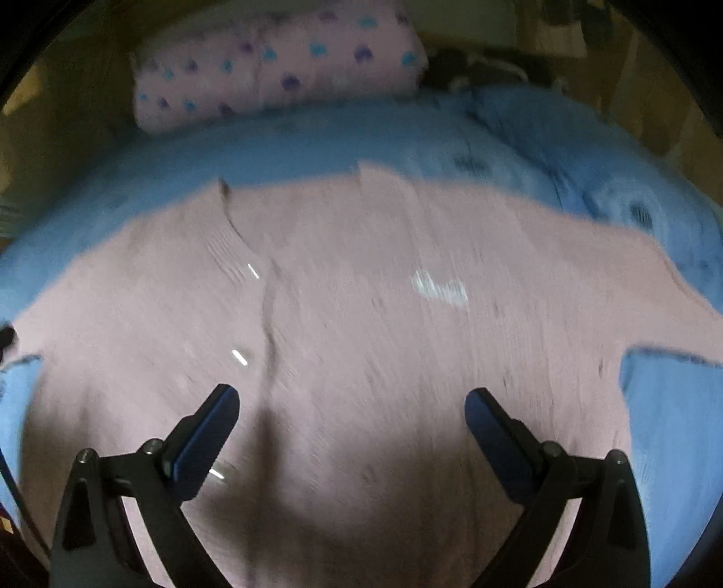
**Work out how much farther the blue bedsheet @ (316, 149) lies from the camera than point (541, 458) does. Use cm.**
28.5 cm

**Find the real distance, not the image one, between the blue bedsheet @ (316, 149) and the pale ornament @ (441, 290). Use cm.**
29.4 cm

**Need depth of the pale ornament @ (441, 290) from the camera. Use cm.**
16.3 cm

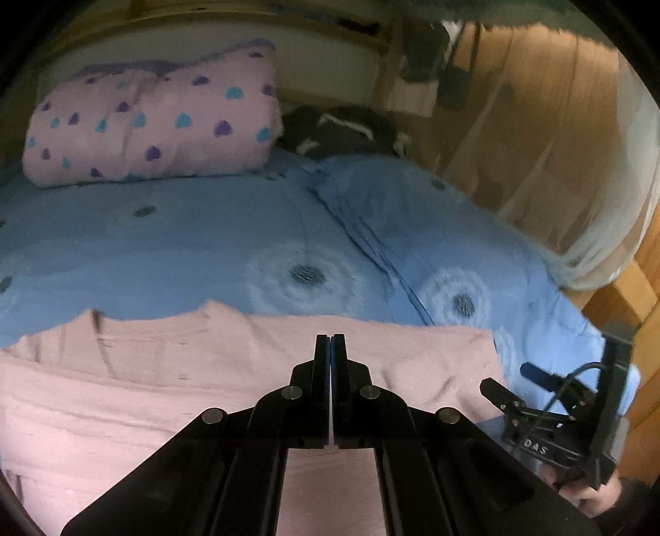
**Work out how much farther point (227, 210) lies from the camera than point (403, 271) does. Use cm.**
8.8 cm

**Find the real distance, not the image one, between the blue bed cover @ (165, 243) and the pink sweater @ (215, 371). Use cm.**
25.4 cm

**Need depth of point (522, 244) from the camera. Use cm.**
45.7 cm

